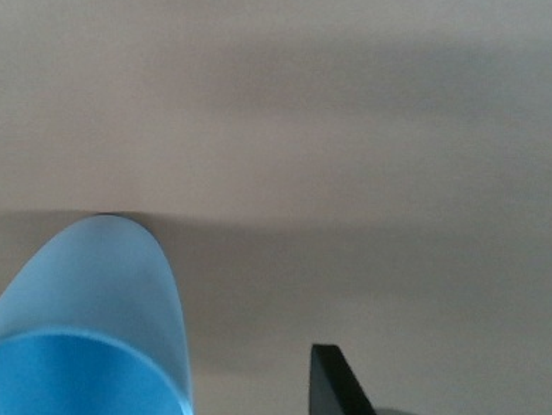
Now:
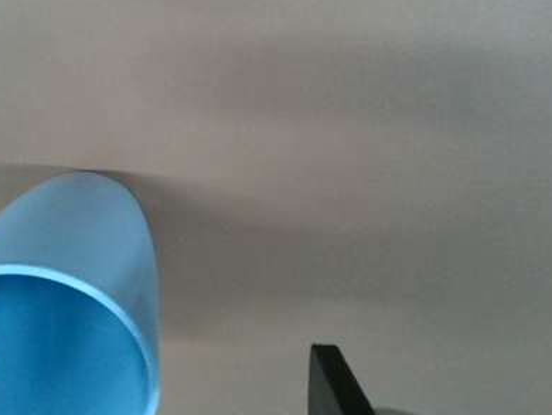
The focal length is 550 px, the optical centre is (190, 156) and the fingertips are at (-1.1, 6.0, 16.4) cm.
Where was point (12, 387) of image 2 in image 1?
out of view
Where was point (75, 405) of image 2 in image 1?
out of view
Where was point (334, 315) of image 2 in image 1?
[355, 329]
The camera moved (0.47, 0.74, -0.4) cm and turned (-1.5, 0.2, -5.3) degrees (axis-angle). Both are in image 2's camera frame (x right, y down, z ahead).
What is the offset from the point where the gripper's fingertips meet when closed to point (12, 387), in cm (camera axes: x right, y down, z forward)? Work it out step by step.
In image 1: out of view, so can't triangulate
Depth: about 19.6 cm
Right of the camera = (x - centre x) * depth / focal length = (12 - 190) * 19.6 / 550 = -6.3 cm
Down from the camera = (y - centre y) * depth / focal length = (387 - 156) * 19.6 / 550 = 8.2 cm
Offset = (right, down, depth) - fingertips = (-6.3, 8.2, 19.6) - (-1.1, 6.0, 16.4) = (-5.2, 2.2, 3.2) cm
If I closed now, would that point be between the fingertips? no
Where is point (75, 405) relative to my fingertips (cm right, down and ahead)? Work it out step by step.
In image 1: out of view, so can't triangulate
Depth: about 19.1 cm
Right of the camera = (x - centre x) * depth / focal length = (75 - 190) * 19.1 / 550 = -4.0 cm
Down from the camera = (y - centre y) * depth / focal length = (405 - 156) * 19.1 / 550 = 8.6 cm
Offset = (right, down, depth) - fingertips = (-4.0, 8.6, 19.1) - (-1.1, 6.0, 16.4) = (-2.9, 2.6, 2.7) cm
If I closed now, would that point be between the fingertips? no
